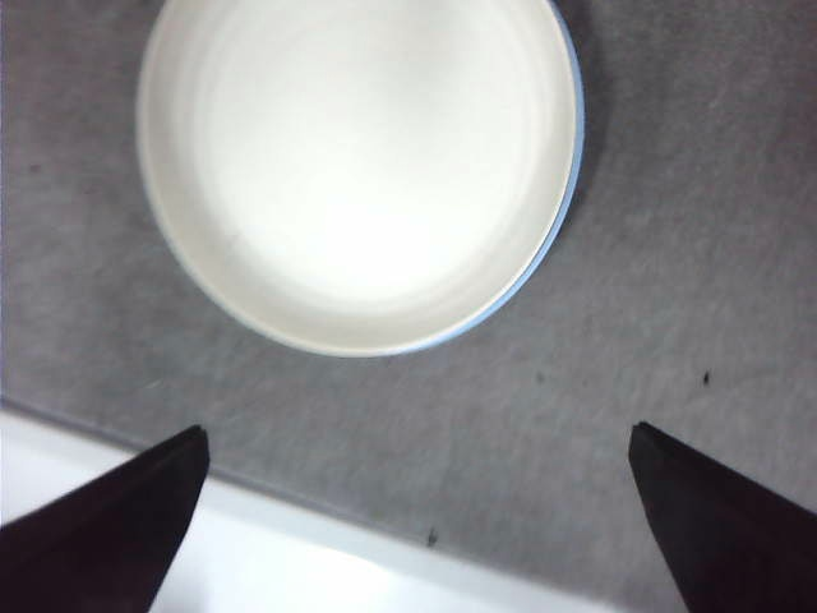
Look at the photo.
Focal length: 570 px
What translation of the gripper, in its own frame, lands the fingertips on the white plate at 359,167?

Left 3.0 cm, then up 3.2 cm, then forward 19.1 cm.

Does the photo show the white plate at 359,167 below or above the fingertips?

Above.

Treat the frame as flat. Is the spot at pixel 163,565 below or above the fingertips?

Below.

